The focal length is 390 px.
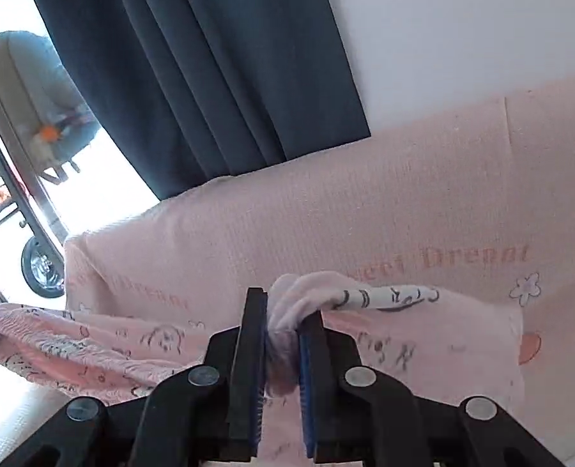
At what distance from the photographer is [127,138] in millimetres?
568

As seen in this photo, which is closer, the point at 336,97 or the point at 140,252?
the point at 336,97

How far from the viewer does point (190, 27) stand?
44.6cm

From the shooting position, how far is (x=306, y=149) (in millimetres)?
515

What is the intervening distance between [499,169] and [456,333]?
32.9cm

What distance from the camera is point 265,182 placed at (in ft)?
1.759

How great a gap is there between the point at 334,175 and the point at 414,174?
10.2 cm

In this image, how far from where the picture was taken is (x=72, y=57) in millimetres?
487

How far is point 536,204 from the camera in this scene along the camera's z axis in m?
0.409

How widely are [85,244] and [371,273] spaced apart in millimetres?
564

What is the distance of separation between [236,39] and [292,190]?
21.1cm

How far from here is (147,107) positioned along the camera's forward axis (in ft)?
1.816

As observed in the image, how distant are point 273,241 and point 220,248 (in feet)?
0.293

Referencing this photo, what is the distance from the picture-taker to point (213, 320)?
647 millimetres

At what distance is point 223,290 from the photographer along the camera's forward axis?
23.98 inches

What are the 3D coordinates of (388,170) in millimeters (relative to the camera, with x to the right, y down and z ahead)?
(122, -75, 462)

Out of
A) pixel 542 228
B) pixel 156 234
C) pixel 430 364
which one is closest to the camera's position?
pixel 430 364

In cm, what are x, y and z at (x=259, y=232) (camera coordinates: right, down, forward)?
(-3.8, -0.1, 54.5)

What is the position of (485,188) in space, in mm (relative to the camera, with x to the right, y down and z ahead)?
(234, -51, 422)

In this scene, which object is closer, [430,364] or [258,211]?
[430,364]

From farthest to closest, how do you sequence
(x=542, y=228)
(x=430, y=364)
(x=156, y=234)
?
(x=156, y=234), (x=542, y=228), (x=430, y=364)

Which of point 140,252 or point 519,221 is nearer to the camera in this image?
point 519,221

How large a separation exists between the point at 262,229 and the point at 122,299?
38.2cm
